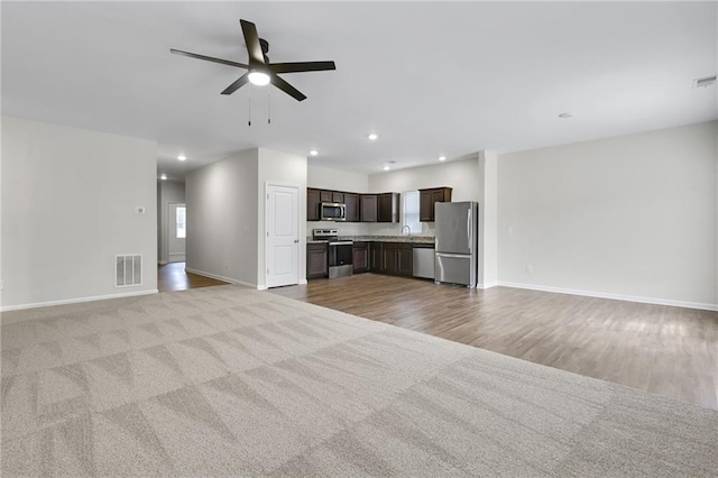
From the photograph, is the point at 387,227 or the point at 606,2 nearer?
the point at 606,2

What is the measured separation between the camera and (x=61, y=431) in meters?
1.83

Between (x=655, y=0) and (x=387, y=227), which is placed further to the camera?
(x=387, y=227)

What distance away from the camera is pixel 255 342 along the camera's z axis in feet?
10.7

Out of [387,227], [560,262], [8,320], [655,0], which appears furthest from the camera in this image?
[387,227]

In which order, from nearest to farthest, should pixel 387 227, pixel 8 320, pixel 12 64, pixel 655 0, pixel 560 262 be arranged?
pixel 655 0 → pixel 12 64 → pixel 8 320 → pixel 560 262 → pixel 387 227

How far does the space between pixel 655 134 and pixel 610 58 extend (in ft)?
10.1

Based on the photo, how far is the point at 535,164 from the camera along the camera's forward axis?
6.26 meters

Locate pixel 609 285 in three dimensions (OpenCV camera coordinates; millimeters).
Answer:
(4159, 772, 5465)

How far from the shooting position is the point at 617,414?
2047 mm

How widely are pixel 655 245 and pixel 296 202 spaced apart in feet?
20.2

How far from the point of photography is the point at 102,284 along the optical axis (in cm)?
527

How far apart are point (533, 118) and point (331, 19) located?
3.36m

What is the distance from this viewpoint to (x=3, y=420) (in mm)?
1915

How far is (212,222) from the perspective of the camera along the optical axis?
771cm

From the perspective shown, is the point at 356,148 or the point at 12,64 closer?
the point at 12,64

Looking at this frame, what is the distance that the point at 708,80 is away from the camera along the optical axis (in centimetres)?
337

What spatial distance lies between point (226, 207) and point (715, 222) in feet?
27.2

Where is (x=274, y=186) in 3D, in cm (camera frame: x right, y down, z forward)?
(-166, -102, 645)

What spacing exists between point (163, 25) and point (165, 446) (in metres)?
2.84

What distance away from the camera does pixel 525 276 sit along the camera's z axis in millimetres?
6457

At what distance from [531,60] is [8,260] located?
685 centimetres

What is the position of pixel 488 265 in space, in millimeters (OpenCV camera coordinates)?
(2599, 529, 6609)
